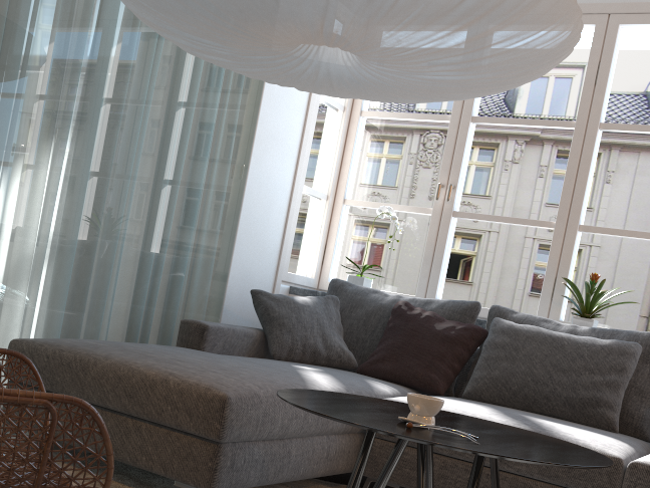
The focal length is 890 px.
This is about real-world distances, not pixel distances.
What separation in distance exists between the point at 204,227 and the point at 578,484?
2.13 m

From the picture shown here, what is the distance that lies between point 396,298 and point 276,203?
876 millimetres

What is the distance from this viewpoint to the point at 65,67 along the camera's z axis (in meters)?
3.43

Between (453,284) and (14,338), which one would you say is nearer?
(14,338)

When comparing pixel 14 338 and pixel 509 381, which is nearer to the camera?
pixel 14 338

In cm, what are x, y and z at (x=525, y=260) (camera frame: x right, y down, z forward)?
(1356, 120, 6167)

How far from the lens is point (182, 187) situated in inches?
162

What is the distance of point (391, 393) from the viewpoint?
3748 millimetres

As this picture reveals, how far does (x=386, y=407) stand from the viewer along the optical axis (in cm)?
243

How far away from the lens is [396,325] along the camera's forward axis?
4.25m

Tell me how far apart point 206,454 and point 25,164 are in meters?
1.38

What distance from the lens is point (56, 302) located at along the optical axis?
350 centimetres

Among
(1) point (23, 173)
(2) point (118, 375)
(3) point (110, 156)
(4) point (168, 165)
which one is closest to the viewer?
(2) point (118, 375)

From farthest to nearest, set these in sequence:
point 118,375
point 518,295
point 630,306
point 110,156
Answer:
point 518,295 > point 630,306 > point 110,156 > point 118,375

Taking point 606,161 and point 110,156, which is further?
point 606,161

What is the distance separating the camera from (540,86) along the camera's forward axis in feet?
206

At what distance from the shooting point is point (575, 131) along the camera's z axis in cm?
481

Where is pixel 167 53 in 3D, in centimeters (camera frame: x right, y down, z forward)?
(-69, -82, 393)

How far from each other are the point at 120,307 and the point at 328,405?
6.23 ft

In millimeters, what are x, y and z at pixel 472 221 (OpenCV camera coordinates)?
(10382, -1508, 64021)

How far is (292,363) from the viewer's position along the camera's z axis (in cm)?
396

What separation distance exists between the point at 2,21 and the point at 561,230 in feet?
9.66

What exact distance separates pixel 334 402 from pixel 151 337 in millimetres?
1958
